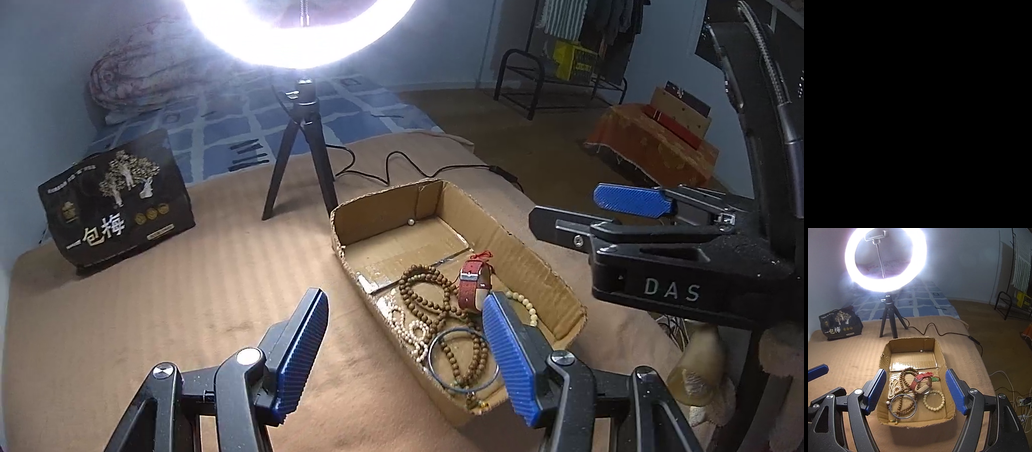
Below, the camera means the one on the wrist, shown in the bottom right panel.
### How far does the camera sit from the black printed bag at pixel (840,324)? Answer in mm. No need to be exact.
About 411 mm from the camera.

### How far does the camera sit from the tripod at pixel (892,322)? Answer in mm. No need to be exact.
About 366 mm from the camera.

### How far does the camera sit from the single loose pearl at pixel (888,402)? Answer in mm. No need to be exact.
About 233 mm from the camera.

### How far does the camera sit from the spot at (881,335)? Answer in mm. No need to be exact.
About 451 mm from the camera.

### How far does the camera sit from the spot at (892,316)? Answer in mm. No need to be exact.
About 357 mm from the camera.

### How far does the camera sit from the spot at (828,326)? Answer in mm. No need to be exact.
About 390 mm from the camera.

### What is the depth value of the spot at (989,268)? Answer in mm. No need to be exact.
Somewhere near 1170 mm.

